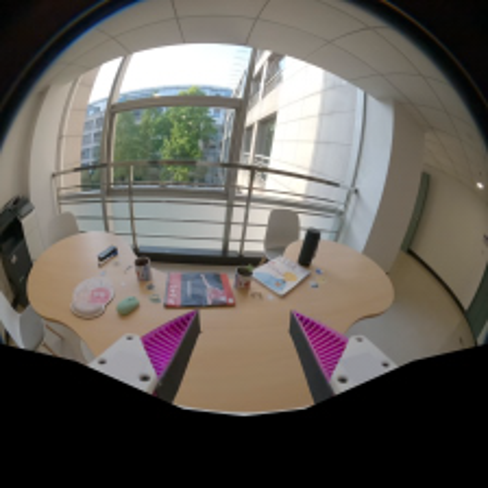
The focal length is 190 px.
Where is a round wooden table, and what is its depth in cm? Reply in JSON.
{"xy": [240, 360], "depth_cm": 50.6}
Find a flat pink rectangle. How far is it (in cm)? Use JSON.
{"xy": [201, 288], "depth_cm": 77.1}
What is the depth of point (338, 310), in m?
0.749
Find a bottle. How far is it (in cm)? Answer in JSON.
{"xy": [308, 247], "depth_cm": 101.2}
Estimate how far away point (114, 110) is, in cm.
128.8
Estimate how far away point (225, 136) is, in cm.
176.0
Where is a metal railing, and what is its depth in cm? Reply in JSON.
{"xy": [197, 201], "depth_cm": 199.1}
